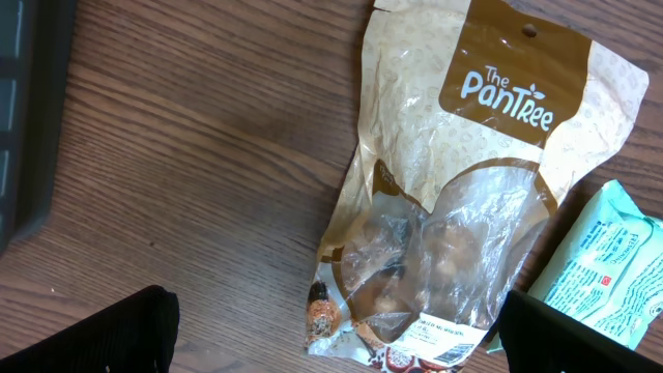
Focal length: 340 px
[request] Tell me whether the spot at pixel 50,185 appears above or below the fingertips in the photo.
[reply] The spot at pixel 50,185 appears above the fingertips in the photo.
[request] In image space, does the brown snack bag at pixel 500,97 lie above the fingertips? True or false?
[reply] True.
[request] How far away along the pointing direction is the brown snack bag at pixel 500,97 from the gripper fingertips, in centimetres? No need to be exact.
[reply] About 9 cm along the axis.
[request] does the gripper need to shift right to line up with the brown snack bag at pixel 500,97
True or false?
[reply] True
